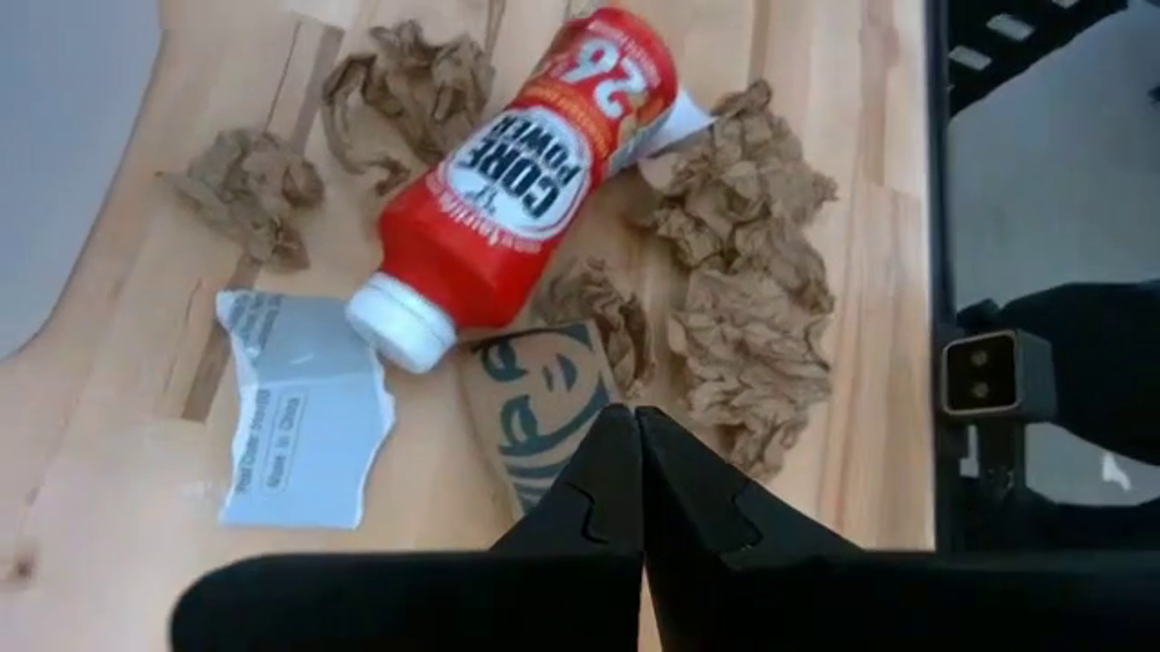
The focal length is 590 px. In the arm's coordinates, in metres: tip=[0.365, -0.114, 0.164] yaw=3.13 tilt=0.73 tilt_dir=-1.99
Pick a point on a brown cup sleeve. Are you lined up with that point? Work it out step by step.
Brown cup sleeve: pixel (537, 397)
Spot straight below the gripper: (483, 485)
Offset right in the picture ≈ 0.017 m
Offset up in the picture ≈ 0.034 m
Picture right, in the arm's axes = (cos(yaw), sin(yaw)) = (cos(3.13), sin(3.13)) = (-1.000, 0.012)
Picture up, in the arm's axes = (-sin(yaw), cos(yaw)) = (-0.012, -1.000)
Move = offset right * picture right + offset up * picture up = 0.017 * (-1.000, 0.012) + 0.034 * (-0.012, -1.000) = (-0.017, -0.034) m
New position = tip + move = (0.365, -0.114) + (-0.017, -0.034) = (0.348, -0.148) m
Length of the move = sqrt((-0.017)^2 + (-0.034)^2) = 0.038 m
Lined up (within 0.02 m)? 0.038 >= 0.02, so no
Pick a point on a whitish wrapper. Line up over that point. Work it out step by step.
Whitish wrapper: pixel (299, 424)
Spot straight below the gripper: (483, 485)
Offset right in the picture ≈ -0.074 m
Offset up in the picture ≈ 0.020 m
Picture right, in the arm's axes = (cos(yaw), sin(yaw)) = (cos(3.13), sin(3.13)) = (-1.000, 0.012)
Picture up, in the arm's axes = (-sin(yaw), cos(yaw)) = (-0.012, -1.000)
Move = offset right * picture right + offset up * picture up = -0.074 * (-1.000, 0.012) + 0.020 * (-0.012, -1.000) = (0.074, -0.021) m
New position = tip + move = (0.365, -0.114) + (0.074, -0.021) = (0.439, -0.135) m
Length of the move = sqrt(0.074^2 + (-0.021)^2) = 0.077 m
Lined up already (within 0.02 m)? 0.077 >= 0.02, so no
